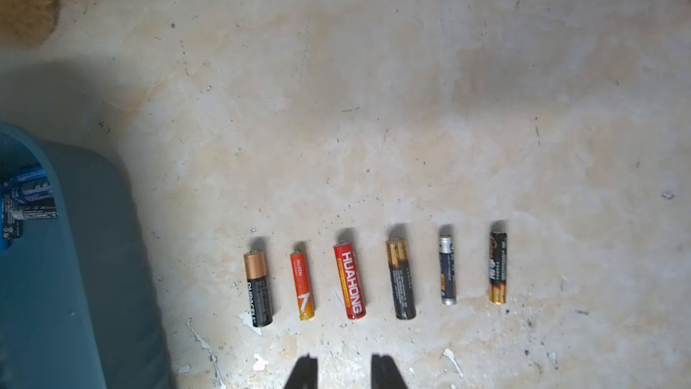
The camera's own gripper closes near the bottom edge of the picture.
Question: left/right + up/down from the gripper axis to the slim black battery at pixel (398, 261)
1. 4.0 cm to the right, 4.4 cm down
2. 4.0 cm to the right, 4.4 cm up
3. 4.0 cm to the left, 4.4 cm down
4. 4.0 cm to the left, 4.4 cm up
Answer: 1. 4.0 cm to the right, 4.4 cm down

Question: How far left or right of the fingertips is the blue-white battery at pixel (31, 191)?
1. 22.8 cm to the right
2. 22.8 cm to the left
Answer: 2. 22.8 cm to the left

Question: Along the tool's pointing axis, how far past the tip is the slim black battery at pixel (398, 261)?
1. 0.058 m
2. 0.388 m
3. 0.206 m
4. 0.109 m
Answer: 4. 0.109 m

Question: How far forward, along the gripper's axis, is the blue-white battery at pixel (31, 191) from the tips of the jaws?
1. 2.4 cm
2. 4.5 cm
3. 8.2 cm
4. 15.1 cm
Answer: 4. 15.1 cm

